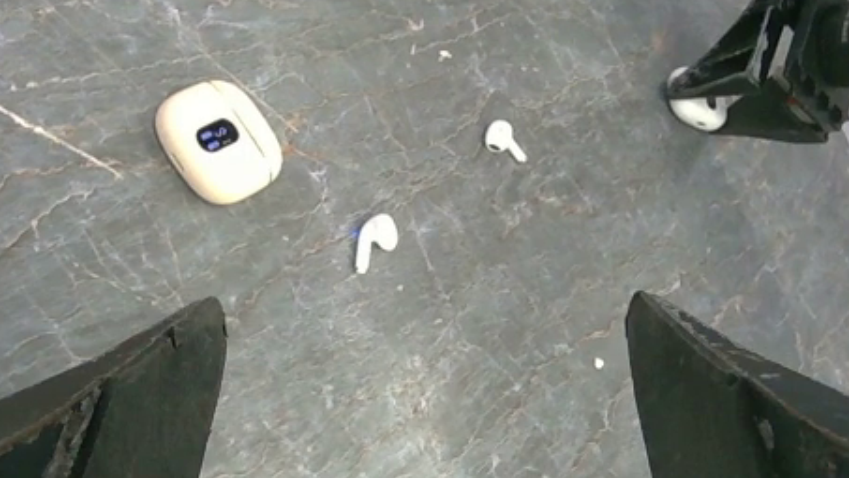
Q1. Left or right of the gripper: the white charging case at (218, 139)? Answer in a sentence.
A1. Pretty sure it's left.

Q2. Am I, at my fingertips, closer than 40 centimeters to the white earbud at (379, 229)? (yes/no)
A2. Yes.

Q3. if the hand moves 8.9 centimeters straight ahead, does it still fall short of the white charging case
(yes/no)
A3. Yes.

Q4. Does reaching the small pale stemmed plastic earbud at (501, 135) mean moving the hand left or right? Tell me briefly.
A4. Hmm, right.

Q5. Depth estimate for the small pale stemmed plastic earbud at (501, 135), please. Answer in a sentence.
A5. The camera is 43.0 centimeters from the small pale stemmed plastic earbud at (501, 135).

